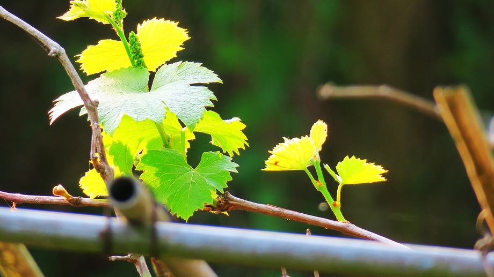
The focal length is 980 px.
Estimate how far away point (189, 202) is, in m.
0.788
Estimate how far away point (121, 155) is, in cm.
79.6
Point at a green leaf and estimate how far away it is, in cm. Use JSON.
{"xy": [143, 100], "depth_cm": 77.0}
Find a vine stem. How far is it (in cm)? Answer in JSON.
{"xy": [217, 207], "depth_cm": 80.4}
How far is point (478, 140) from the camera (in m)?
0.549
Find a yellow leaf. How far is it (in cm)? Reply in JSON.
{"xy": [151, 42], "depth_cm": 84.2}
